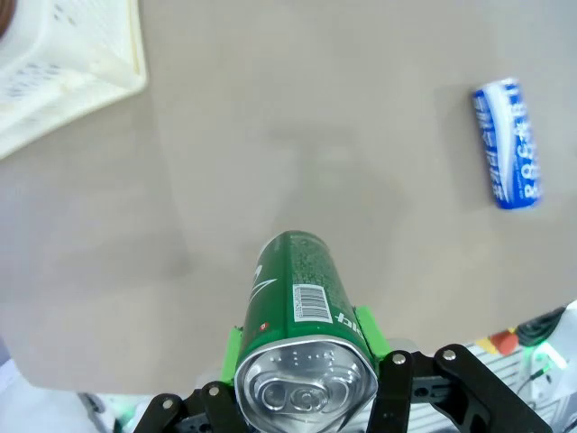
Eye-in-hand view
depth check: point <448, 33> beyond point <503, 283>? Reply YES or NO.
NO
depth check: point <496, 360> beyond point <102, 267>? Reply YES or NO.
YES
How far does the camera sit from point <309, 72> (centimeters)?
29.1 centimetres
